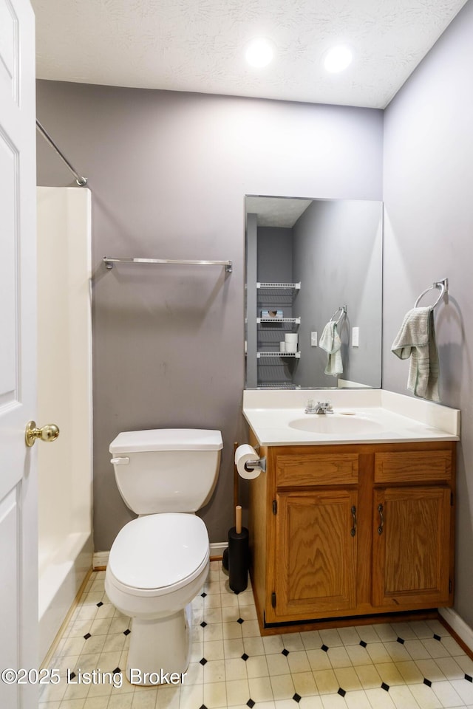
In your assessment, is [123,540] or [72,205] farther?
[72,205]

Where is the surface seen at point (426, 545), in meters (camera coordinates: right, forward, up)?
(0.78, 1.34, -0.78)

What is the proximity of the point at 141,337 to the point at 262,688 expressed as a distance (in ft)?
5.00

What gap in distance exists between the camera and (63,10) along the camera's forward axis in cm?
133

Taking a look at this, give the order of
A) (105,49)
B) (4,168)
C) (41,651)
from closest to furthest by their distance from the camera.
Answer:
(4,168), (41,651), (105,49)

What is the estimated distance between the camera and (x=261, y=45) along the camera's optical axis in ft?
4.83

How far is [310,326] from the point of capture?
1.84 meters

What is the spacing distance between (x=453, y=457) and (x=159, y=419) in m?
1.38

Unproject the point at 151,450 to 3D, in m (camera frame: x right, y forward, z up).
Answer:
(-0.40, 1.56, -0.45)

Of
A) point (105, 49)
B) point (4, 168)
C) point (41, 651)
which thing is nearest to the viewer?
point (4, 168)

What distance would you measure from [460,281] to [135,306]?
1.51 metres

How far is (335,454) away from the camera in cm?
129

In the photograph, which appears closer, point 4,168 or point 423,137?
point 4,168

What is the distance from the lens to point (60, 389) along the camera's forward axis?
1.70 m

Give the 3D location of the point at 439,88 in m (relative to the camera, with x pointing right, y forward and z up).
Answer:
(0.89, 1.45, 1.17)

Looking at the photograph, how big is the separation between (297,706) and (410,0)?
103 inches

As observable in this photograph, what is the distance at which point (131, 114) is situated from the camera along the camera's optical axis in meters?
1.73

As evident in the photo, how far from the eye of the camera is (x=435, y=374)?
4.66 feet

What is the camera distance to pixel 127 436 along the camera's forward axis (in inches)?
64.3

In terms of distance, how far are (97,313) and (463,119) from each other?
185 cm

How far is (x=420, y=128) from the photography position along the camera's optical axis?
157cm

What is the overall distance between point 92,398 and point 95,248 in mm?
791

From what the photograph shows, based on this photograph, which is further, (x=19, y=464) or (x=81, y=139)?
(x=81, y=139)
